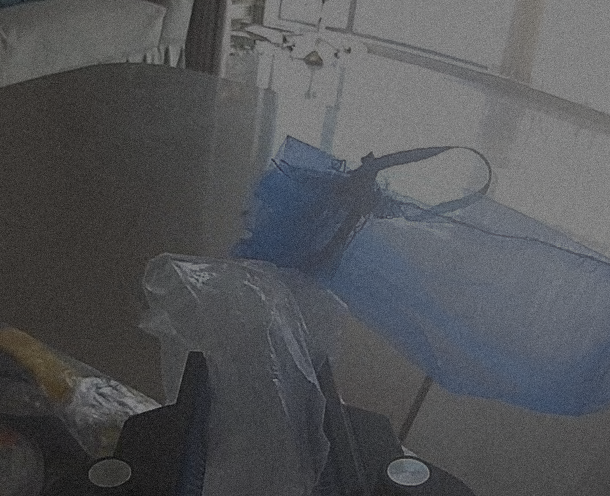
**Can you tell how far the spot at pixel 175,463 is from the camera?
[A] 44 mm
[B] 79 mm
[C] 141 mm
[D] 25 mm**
[B]

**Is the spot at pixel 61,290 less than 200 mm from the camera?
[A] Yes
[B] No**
[B]

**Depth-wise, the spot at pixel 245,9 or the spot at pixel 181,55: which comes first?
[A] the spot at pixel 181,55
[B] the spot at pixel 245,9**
[A]

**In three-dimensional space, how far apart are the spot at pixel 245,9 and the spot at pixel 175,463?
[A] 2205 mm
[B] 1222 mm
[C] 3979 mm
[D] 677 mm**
[C]

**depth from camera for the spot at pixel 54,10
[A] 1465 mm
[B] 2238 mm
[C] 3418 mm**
[A]

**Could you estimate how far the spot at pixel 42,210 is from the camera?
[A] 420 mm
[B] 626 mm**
[A]

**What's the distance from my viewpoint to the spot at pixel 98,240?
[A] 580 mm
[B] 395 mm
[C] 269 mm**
[B]

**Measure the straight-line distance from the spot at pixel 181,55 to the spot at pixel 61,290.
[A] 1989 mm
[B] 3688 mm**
[A]

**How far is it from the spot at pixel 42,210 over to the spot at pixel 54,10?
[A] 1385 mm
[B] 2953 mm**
[A]

